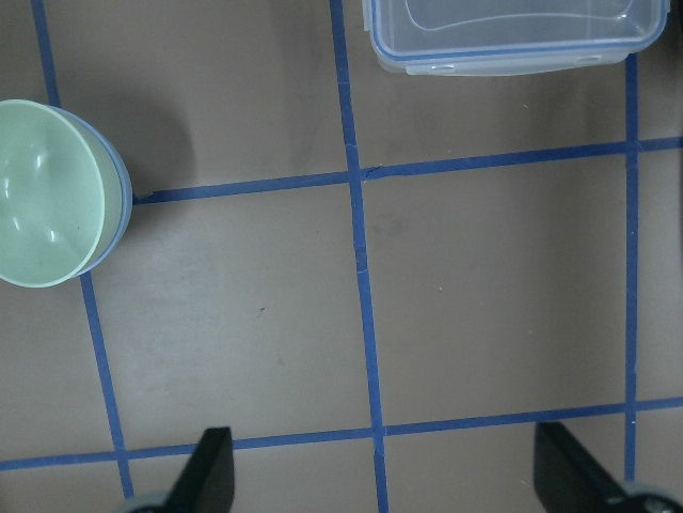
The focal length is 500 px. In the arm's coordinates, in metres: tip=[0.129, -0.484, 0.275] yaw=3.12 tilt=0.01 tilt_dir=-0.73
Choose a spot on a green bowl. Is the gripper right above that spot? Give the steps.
Green bowl: pixel (42, 193)
Spot straight below the gripper: (360, 287)
Error right in the image ≈ -0.267 m
Error up in the image ≈ 0.090 m
Image right, in the arm's axes = (cos(yaw), sin(yaw)) = (cos(3.12), sin(3.12)) = (-1.000, 0.022)
Image up, in the arm's axes = (-sin(yaw), cos(yaw)) = (-0.022, -1.000)
Move = error right × image right + error up × image up = -0.267 × (-1.000, 0.022) + 0.090 × (-0.022, -1.000) = (0.265, -0.096) m
Goal = tip + move = (0.129, -0.484) + (0.265, -0.096) = (0.394, -0.580) m
Distance to move = √(0.265² + (-0.096)²) = 0.282 m
Lined up (within 0.02 m)? 0.282 ≥ 0.02, so no
